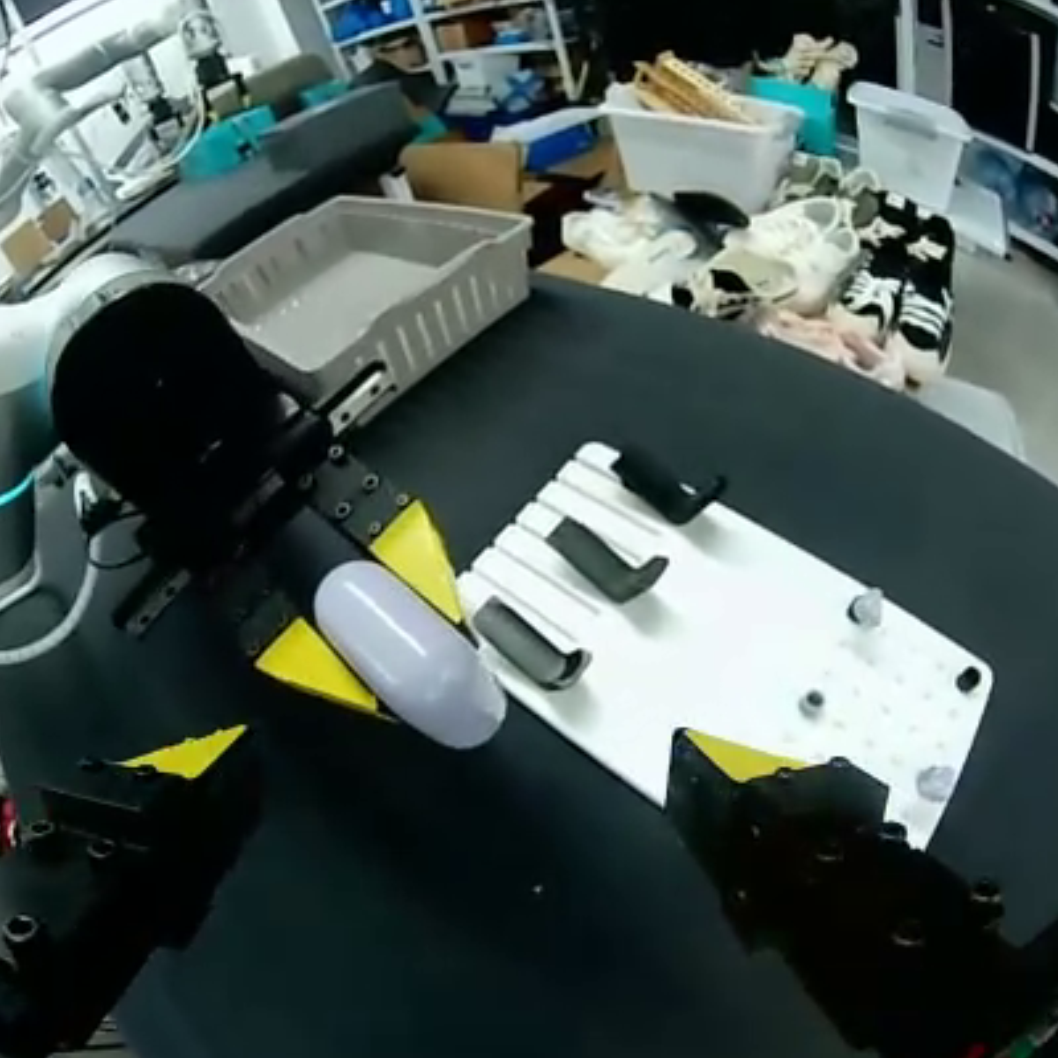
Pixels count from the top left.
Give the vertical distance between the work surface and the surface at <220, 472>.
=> Its height is 17.3 cm.
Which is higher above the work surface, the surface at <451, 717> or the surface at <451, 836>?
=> The surface at <451, 717> is higher.
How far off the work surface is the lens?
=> The camera is at 27.9 cm.
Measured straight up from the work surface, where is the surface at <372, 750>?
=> It's 0.0 cm up.
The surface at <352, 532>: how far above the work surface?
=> It's 16.1 cm up.
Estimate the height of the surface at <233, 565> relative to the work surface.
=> Its height is 16.0 cm.
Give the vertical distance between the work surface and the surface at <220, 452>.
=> Its height is 17.5 cm.
